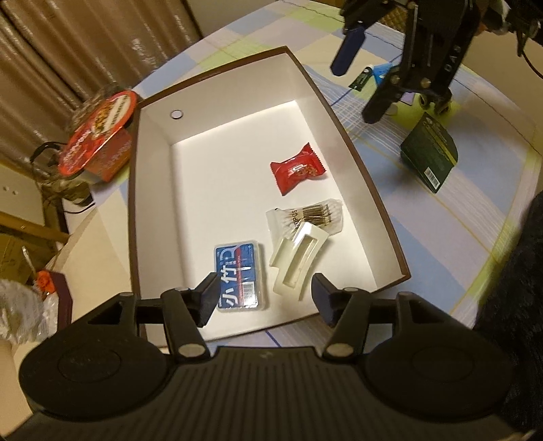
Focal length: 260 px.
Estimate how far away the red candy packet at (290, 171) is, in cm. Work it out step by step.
True size ~ 6.6 cm
Endpoints: (275, 180), (318, 157)
Size in the image = sqrt((318 - 275)**2 + (180 - 157)**2) = 49 px
Depth = focal length * true size / size in the image = 260 * 6.6 / 49 = 35.0 cm
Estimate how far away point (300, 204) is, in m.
0.334
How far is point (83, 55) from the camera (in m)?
0.866
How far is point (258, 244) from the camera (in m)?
0.325
